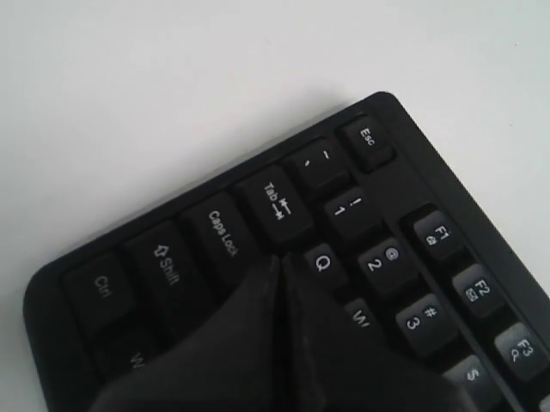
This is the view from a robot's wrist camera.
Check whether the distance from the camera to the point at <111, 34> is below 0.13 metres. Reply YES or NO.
NO.

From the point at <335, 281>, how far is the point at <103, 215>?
0.083 metres.

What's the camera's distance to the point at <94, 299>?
0.123 metres.

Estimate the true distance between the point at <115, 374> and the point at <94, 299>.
0.022 metres.

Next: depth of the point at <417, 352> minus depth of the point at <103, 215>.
-0.029 metres.

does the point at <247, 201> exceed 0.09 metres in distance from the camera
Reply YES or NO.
YES.

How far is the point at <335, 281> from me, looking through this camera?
0.126 metres.

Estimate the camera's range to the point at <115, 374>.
0.117 metres.

